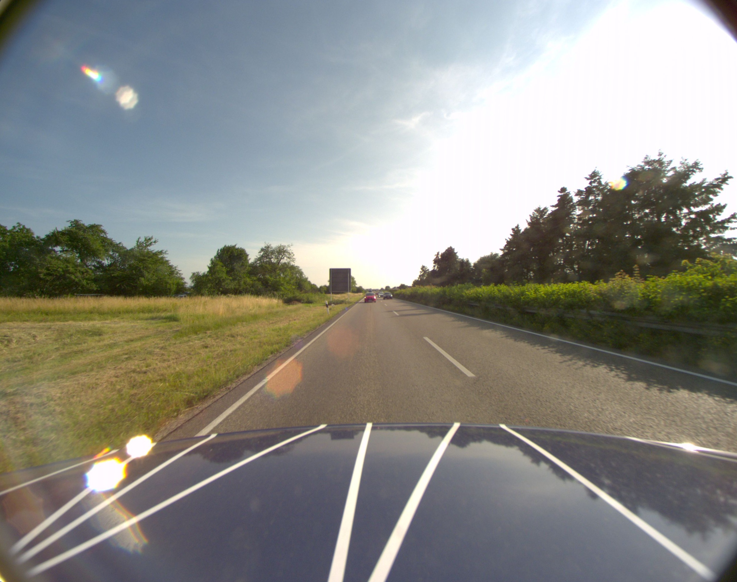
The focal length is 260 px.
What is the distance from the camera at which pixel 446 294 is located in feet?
71.6

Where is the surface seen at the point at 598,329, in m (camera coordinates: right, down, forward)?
(6.42, 1.01, 7.27)

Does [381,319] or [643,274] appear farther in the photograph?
[643,274]

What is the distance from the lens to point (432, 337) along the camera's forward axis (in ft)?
29.8

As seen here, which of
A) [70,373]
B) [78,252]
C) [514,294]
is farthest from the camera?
[78,252]

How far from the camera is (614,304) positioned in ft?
23.1

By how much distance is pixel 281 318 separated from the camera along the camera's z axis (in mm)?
18609

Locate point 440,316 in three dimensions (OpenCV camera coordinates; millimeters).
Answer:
(4407, 1391, 16148)

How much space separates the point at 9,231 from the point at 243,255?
35361mm

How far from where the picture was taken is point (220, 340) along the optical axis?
10486 mm

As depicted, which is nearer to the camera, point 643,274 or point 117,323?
point 117,323

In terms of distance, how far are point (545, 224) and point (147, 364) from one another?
51.3 m

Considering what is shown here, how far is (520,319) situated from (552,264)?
32912mm

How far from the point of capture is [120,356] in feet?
26.1

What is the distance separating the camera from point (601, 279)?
32360 millimetres

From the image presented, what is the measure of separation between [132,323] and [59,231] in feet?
136

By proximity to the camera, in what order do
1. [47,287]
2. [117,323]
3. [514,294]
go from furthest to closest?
[47,287] > [117,323] > [514,294]

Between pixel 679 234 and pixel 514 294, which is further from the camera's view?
pixel 679 234

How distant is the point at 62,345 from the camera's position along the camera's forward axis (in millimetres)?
9617

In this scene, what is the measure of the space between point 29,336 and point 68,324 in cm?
609

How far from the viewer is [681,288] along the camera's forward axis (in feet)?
19.0

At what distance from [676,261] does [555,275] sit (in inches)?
486

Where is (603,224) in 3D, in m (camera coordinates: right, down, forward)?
(25.17, -7.41, 27.89)
